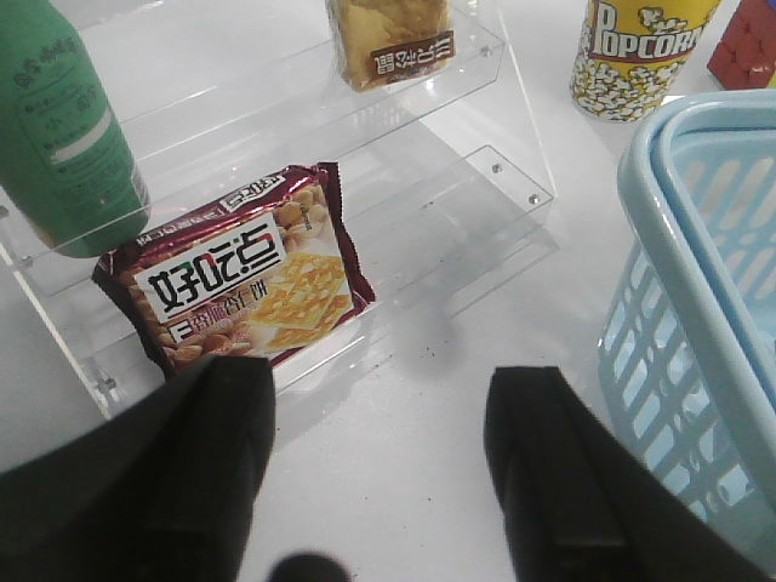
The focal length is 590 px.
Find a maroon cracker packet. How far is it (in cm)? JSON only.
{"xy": [251, 273], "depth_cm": 34.4}
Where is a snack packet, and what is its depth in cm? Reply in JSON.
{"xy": [389, 41], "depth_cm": 39.5}
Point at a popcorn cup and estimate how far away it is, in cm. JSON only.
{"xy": [637, 43], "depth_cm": 50.1}
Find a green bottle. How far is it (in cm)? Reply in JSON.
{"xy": [68, 170], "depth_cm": 29.2}
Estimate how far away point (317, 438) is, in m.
0.387
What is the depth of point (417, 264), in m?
0.470
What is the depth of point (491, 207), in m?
0.507
